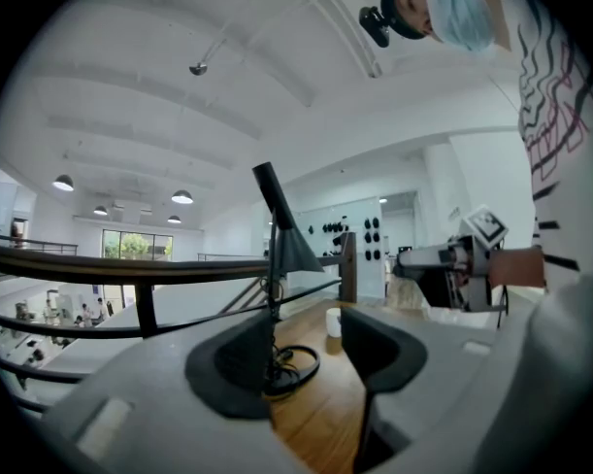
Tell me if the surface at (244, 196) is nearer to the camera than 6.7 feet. Nope.
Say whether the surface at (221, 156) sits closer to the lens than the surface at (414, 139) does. Nope.
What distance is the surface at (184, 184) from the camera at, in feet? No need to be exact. 15
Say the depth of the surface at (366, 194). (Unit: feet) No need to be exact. 12
